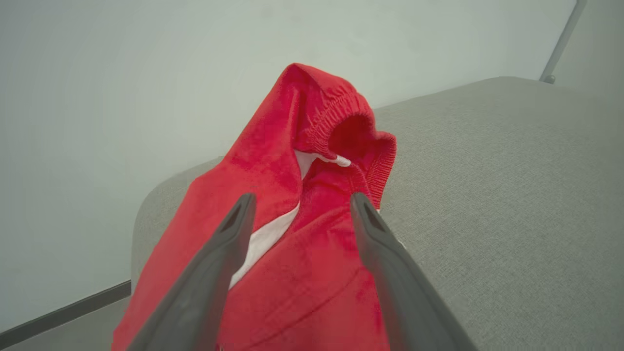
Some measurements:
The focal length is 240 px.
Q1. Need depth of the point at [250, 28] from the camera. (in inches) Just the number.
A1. 14.2

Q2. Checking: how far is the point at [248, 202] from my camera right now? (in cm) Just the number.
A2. 10.1

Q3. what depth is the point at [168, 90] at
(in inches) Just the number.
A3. 14.5

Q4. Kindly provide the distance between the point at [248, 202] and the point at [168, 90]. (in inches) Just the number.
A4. 14.6

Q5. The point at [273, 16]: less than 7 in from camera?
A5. No.

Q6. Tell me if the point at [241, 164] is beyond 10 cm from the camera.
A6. Yes.

